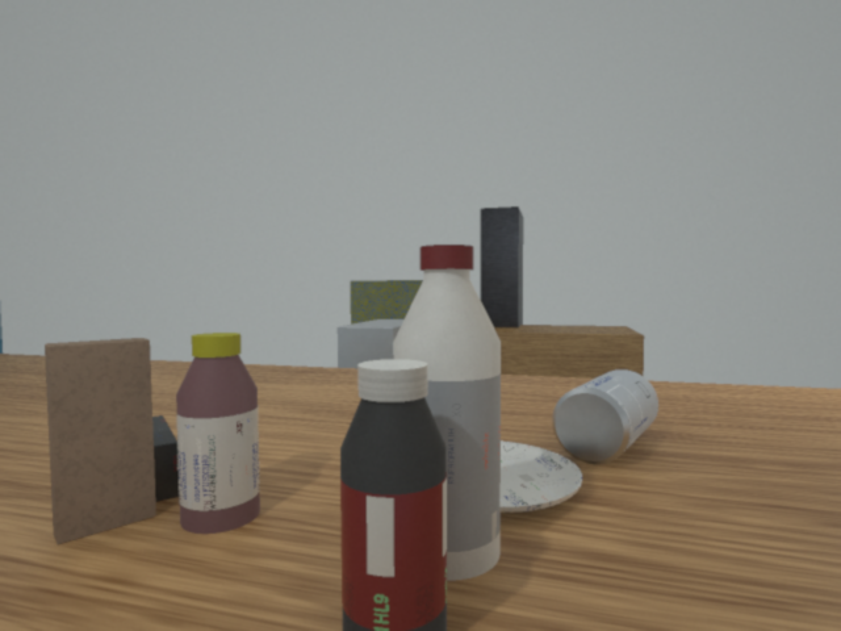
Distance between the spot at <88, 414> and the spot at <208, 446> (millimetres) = 75
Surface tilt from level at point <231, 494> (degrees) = 90
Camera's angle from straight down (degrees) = 87
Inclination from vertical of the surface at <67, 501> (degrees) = 0
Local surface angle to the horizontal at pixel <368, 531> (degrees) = 90
